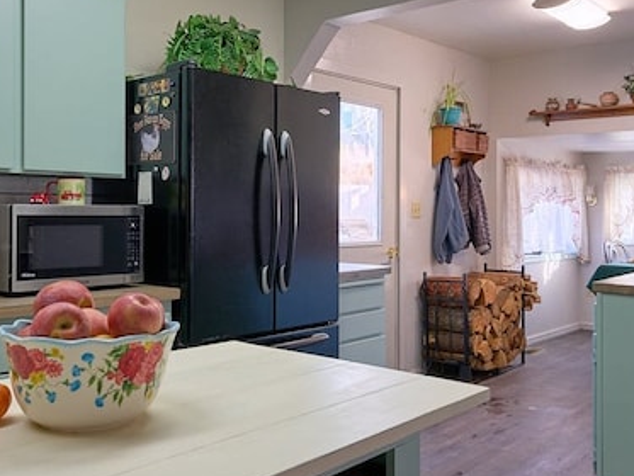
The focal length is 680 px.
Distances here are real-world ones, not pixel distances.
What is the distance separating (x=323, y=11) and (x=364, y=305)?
1.62m

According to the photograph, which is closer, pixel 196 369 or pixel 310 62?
pixel 196 369

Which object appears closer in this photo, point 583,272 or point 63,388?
point 63,388

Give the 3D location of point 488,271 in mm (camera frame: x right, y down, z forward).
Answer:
(1472, 280, 5877)

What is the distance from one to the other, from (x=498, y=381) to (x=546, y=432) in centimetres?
117

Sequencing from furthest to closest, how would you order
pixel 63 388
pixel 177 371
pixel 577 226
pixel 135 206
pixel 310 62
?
pixel 577 226 → pixel 310 62 → pixel 135 206 → pixel 177 371 → pixel 63 388

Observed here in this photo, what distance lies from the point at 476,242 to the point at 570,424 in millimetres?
1925

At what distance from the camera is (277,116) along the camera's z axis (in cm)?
298

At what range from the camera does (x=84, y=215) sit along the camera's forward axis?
2546 mm

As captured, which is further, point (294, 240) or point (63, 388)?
point (294, 240)

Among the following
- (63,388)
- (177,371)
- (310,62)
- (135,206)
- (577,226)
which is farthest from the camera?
(577,226)

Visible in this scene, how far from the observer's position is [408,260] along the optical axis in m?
5.11

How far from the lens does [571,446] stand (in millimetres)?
3640

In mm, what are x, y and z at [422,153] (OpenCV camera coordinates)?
(815, -656, 5244)

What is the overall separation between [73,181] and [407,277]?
2947 mm

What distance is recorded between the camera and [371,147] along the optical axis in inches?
192

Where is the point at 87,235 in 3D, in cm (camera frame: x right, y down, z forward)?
(-88, -1, 257)

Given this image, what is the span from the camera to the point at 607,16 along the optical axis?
4.50m

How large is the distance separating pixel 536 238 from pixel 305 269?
161 inches

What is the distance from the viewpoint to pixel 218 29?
119 inches

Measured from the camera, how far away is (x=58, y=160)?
2.59 meters

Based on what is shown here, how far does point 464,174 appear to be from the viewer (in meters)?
5.60

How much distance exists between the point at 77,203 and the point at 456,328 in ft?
10.3
